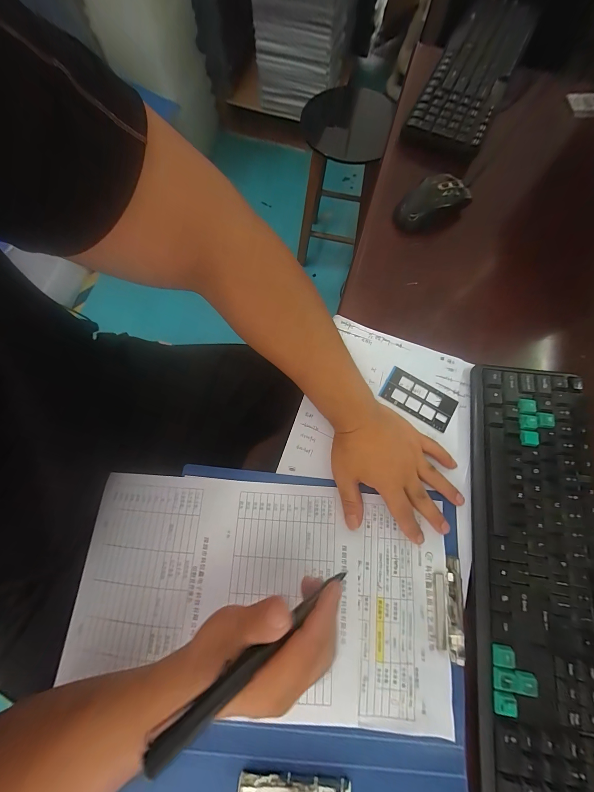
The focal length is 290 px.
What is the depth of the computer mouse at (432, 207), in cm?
42.4
